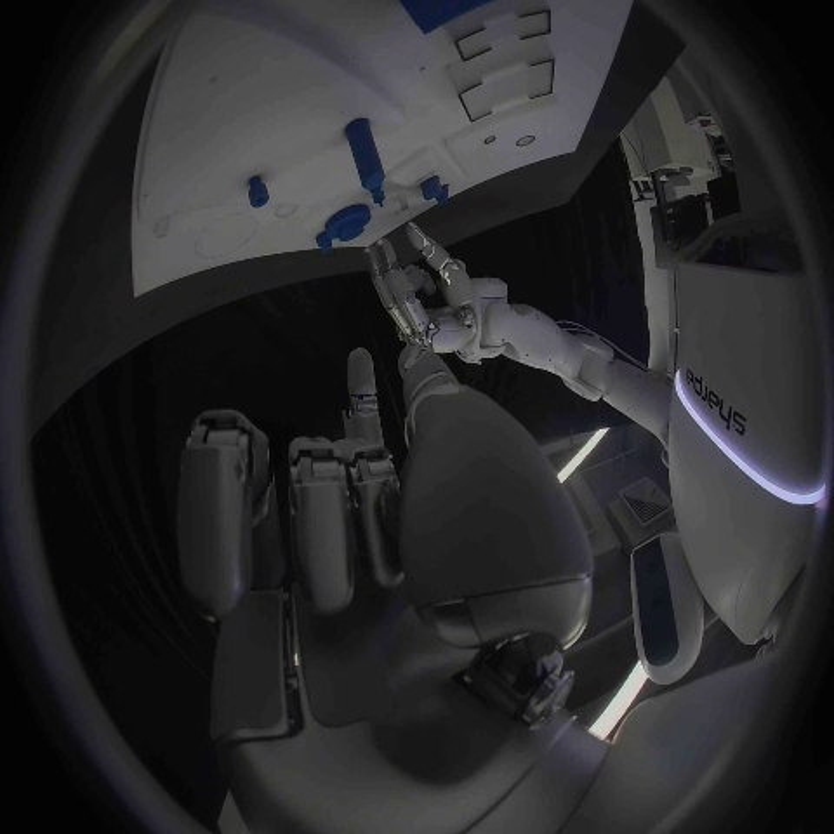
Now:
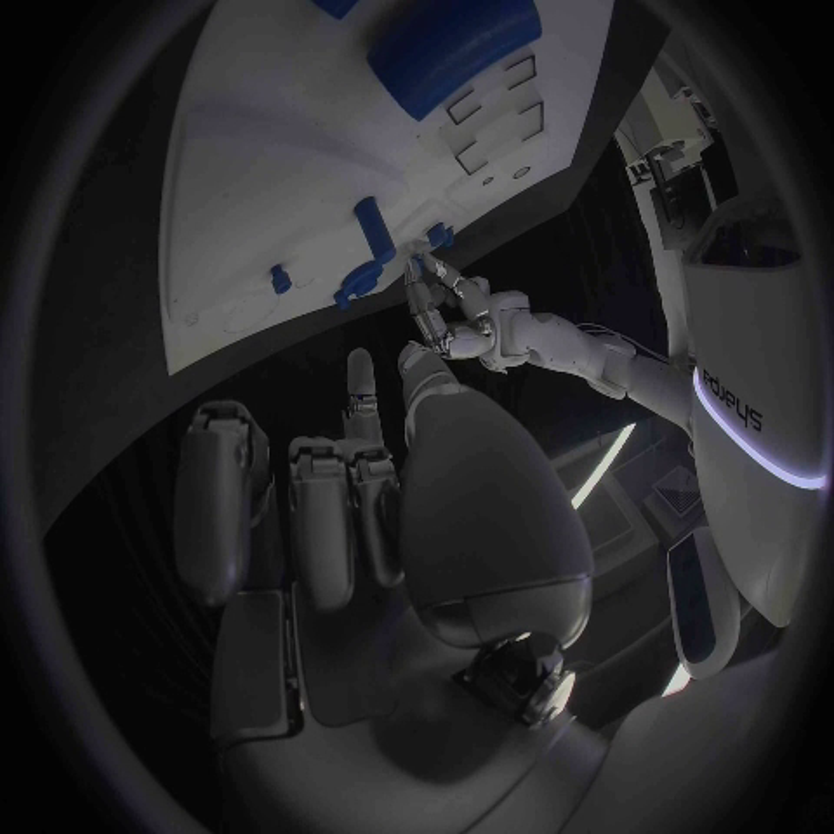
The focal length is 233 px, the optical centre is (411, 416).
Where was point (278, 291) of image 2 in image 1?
[254, 205]
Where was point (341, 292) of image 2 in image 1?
[324, 235]
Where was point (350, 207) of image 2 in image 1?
[341, 125]
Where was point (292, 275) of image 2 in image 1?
[272, 193]
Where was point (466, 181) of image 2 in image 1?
[467, 133]
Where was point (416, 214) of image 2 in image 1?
[411, 159]
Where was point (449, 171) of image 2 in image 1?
[450, 118]
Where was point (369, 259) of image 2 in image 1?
[357, 200]
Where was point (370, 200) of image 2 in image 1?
[364, 123]
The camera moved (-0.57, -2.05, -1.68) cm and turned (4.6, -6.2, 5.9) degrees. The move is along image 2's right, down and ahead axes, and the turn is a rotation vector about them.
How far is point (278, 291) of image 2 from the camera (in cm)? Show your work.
In image 1: (254, 205)
Lens distortion: too large to triangulate
Estimated depth ≈ 14.7 cm
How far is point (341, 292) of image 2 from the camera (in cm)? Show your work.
In image 1: (324, 235)
Lens distortion: too large to triangulate
Estimated depth ≈ 30.8 cm
